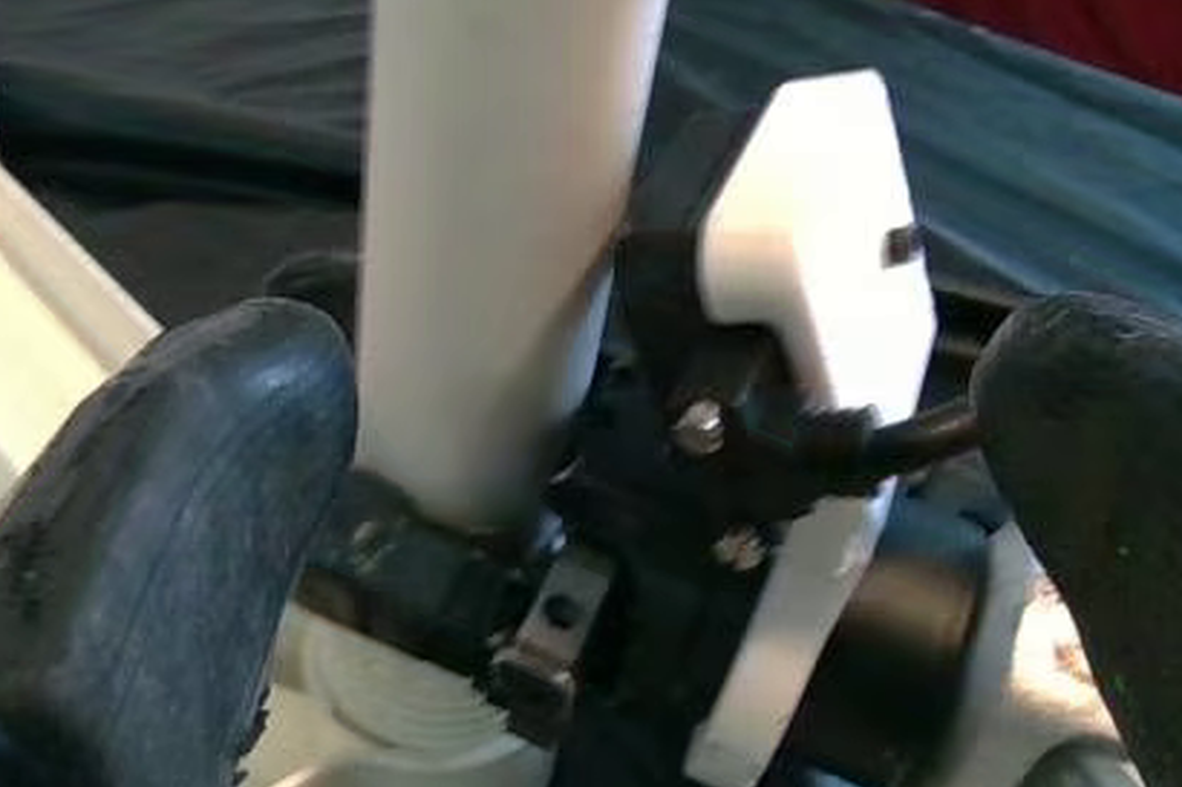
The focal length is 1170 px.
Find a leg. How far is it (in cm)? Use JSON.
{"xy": [534, 33], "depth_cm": 15.0}
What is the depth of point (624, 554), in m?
0.18
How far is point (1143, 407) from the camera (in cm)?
7.9
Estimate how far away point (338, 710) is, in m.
0.23
